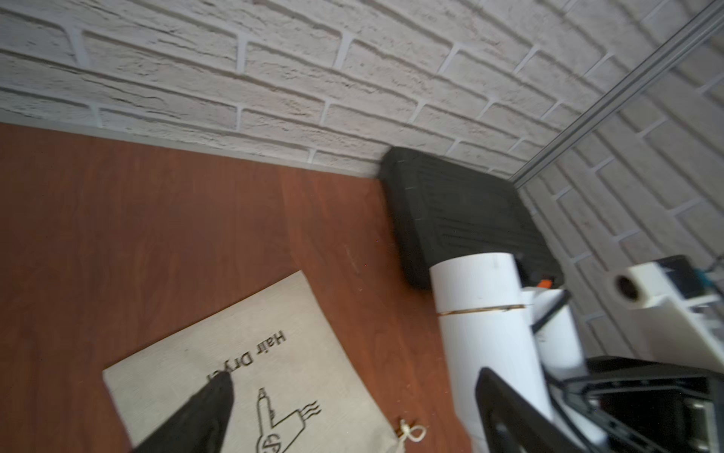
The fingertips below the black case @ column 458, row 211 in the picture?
yes
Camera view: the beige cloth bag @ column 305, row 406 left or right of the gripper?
left
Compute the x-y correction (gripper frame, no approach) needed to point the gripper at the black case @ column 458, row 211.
right by 0.196 m; down by 0.100 m
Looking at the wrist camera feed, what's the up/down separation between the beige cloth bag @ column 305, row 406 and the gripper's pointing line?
down by 0.206 m
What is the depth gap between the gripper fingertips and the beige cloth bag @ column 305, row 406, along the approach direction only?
0.110 m
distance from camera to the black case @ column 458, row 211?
0.489 m
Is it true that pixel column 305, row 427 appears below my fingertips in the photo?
yes
